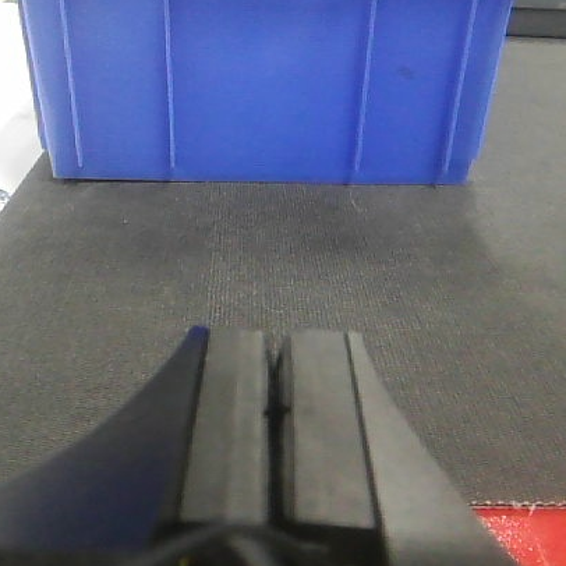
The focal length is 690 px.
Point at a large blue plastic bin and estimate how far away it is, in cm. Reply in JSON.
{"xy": [261, 57], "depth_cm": 46.1}
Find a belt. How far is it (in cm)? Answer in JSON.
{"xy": [527, 273], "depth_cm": 40.3}
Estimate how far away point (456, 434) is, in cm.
28.2
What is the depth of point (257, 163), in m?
0.497
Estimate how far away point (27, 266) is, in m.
0.385
